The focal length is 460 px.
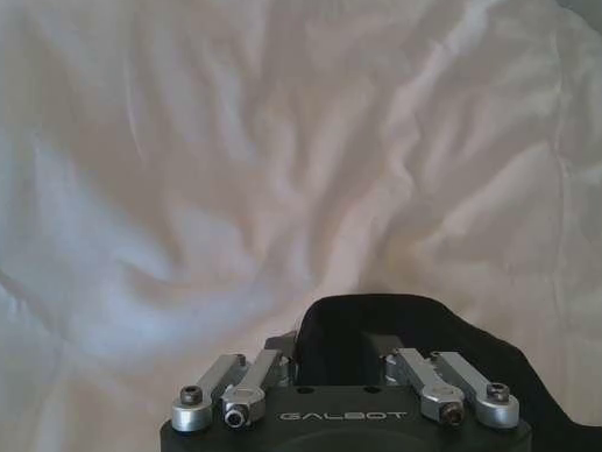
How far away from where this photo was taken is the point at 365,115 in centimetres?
38.5

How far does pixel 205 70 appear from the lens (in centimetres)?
28.6

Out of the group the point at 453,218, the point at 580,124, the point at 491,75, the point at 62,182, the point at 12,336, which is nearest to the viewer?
the point at 12,336

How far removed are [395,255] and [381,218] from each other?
2.7 cm

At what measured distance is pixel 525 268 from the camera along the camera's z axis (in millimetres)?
385

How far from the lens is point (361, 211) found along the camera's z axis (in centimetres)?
30.9

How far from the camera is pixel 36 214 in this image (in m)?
0.187

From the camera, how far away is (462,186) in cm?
40.8

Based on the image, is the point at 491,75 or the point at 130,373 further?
the point at 491,75

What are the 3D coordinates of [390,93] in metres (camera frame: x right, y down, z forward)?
(0.083, -0.123, 0.431)

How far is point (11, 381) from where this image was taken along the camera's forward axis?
0.173 m

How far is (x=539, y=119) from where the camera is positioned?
1.901 ft

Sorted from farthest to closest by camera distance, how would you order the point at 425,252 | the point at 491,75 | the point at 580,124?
the point at 580,124, the point at 491,75, the point at 425,252

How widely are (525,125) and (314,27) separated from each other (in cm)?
29.6

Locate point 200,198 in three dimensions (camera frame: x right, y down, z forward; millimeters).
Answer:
(-54, -15, 249)

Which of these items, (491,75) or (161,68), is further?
(491,75)

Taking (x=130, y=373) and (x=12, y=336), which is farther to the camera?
(x=130, y=373)

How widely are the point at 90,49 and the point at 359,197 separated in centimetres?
18.4

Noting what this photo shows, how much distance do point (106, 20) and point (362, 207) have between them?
0.185m

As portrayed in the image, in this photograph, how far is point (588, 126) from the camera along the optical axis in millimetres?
701

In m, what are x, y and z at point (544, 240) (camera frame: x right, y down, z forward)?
(0.225, 0.014, 0.422)

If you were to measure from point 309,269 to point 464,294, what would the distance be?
0.430 feet

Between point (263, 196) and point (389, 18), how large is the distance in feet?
1.079
